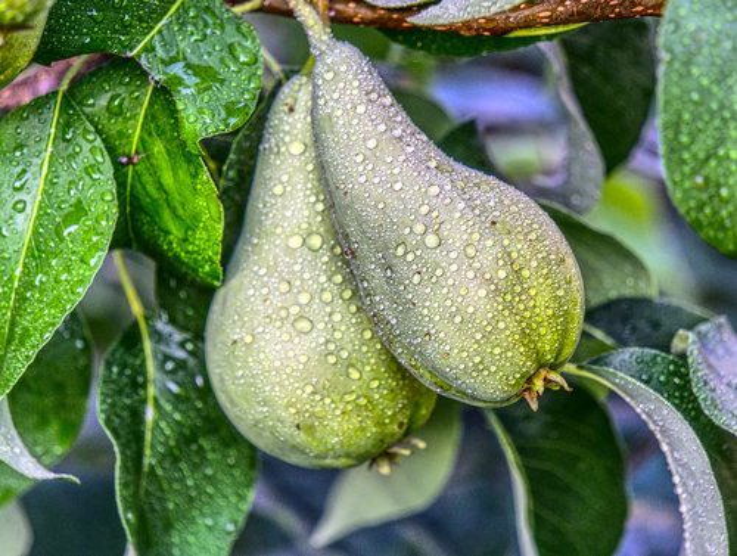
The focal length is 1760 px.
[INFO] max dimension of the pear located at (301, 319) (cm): 9.1
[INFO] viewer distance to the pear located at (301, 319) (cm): 42.0
